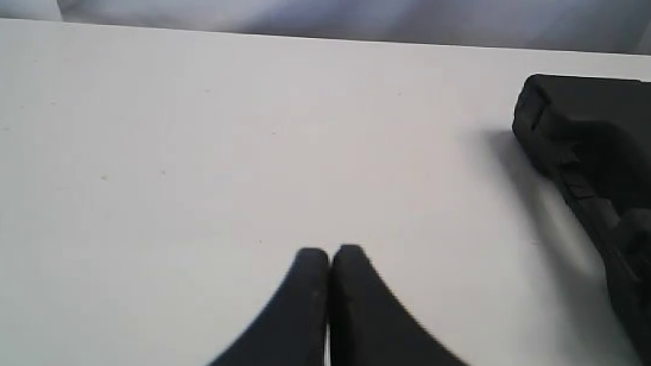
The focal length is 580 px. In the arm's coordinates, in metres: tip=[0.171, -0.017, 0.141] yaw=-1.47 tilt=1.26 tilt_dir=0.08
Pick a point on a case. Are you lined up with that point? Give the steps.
Case: at (631, 182)
Where the gripper would land if it went straight down: below the picture
Error right in the picture ~ 0.214 m
Error up in the picture ~ 0.228 m
Picture right, in the arm's axes = (cos(yaw), sin(yaw)) = (cos(-1.47), sin(-1.47)) = (0.101, -0.995)
Picture up, in the arm's axes = (-sin(yaw), cos(yaw)) = (0.995, 0.101)
Move = error right * picture right + error up * picture up = 0.214 * (0.101, -0.995) + 0.228 * (0.995, 0.101) = (0.248, -0.190) m
Target = tip + move = (0.171, -0.017) + (0.248, -0.190) = (0.419, -0.207) m
Length of the move = sqrt(0.248**2 + (-0.190)**2) = 0.312 m
Lined up (within 0.02 m)? 0.312 >= 0.02, so no
